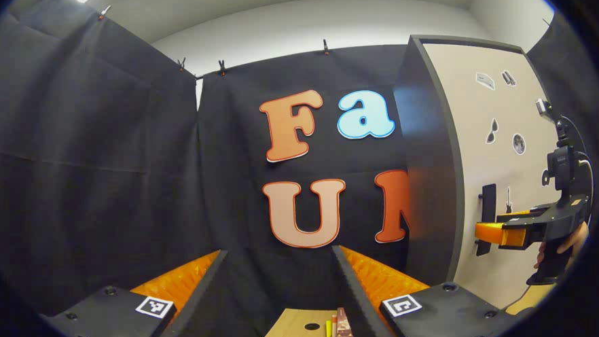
> Of the two, the spot at pixel column 233, row 109 and the spot at pixel column 214, row 32, which one is farther back?
spot at pixel column 214, row 32
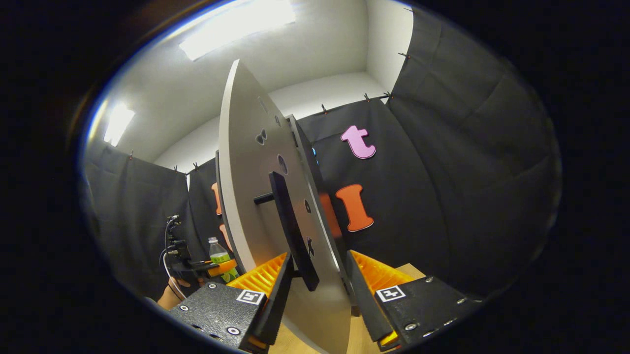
> Of the two, the spot at pixel column 392, row 196 and the spot at pixel column 277, row 289, which one is farther back?
spot at pixel column 392, row 196
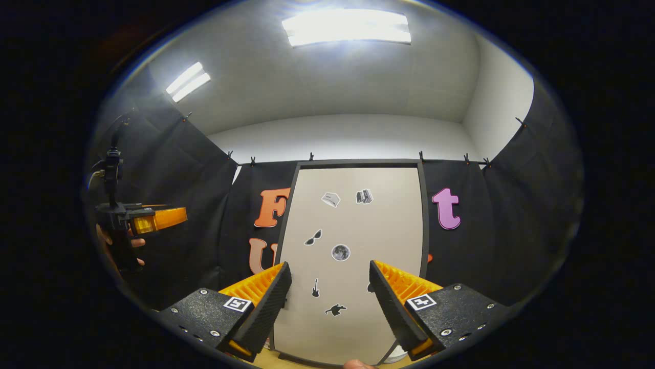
> Of the two, the spot at pixel column 381, row 299 and the spot at pixel column 214, row 203, which one is farther back?
spot at pixel column 214, row 203
